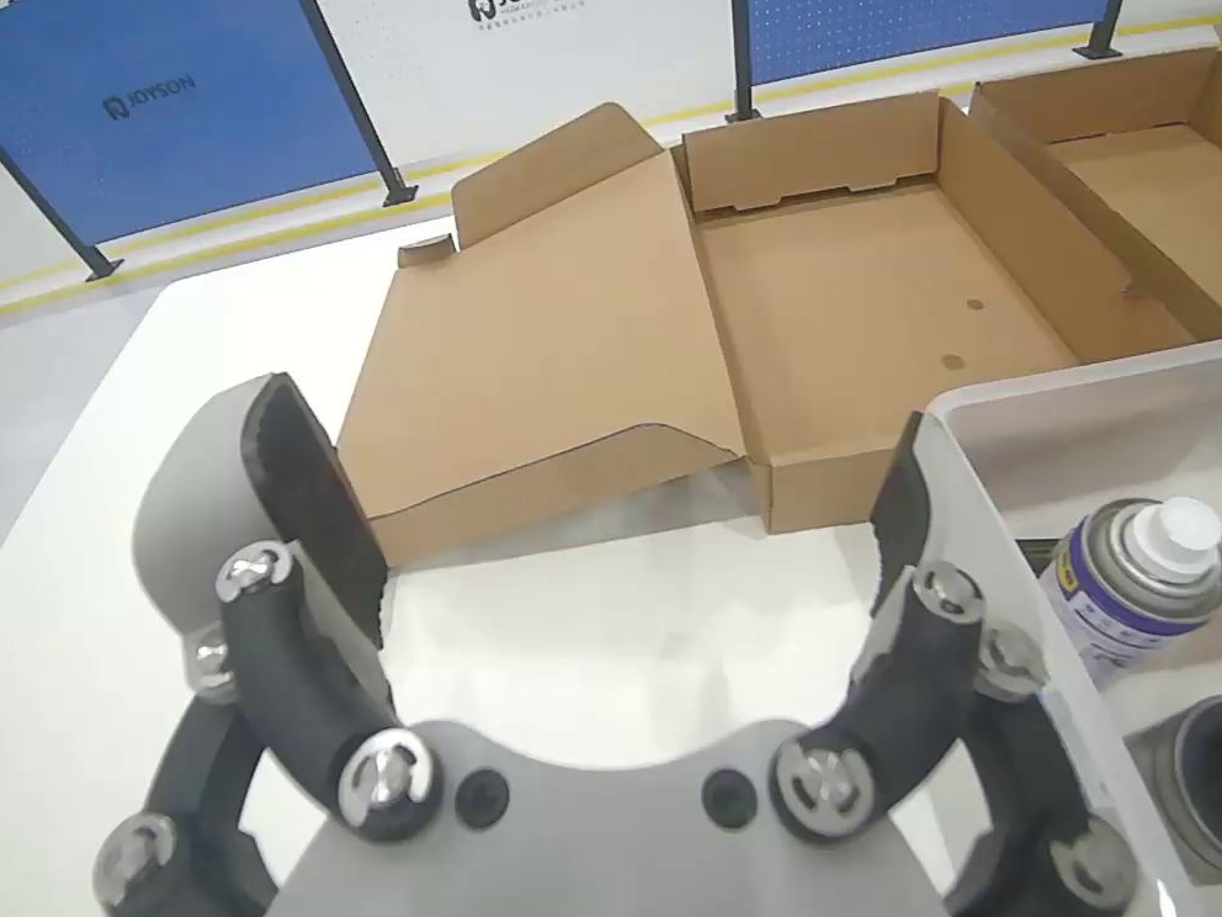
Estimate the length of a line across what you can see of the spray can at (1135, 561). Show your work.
Actual span: about 4.4 cm
Edges: (1106, 504), (1175, 637)
Apparent span = sqrt((1175 - 1106)^2 + (637 - 504)^2) = 150 px
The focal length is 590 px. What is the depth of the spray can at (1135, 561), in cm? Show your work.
Depth = focal length * actual span / apparent span = 590 * 4.4 / 150 = 17.3 cm
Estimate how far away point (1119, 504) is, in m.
0.188
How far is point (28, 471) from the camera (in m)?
1.809
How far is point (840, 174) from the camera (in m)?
0.480
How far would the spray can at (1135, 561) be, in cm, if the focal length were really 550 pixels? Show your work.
Depth = focal length * actual span / apparent span = 550 * 4.4 / 150 = 16.1 cm
